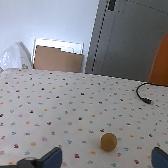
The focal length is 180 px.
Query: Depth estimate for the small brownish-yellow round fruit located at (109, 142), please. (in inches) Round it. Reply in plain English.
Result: Measured from the camera, the small brownish-yellow round fruit located at (109, 142) is 10 in away.
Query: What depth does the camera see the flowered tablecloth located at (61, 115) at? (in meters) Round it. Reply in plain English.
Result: From where the picture was taken, the flowered tablecloth located at (61, 115) is about 0.30 m away.
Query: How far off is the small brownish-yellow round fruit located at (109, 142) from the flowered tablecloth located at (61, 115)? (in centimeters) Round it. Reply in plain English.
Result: The distance from the flowered tablecloth located at (61, 115) to the small brownish-yellow round fruit located at (109, 142) is 10 cm.
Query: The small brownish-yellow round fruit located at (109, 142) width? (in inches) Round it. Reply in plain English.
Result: The small brownish-yellow round fruit located at (109, 142) has a width of 1 in.
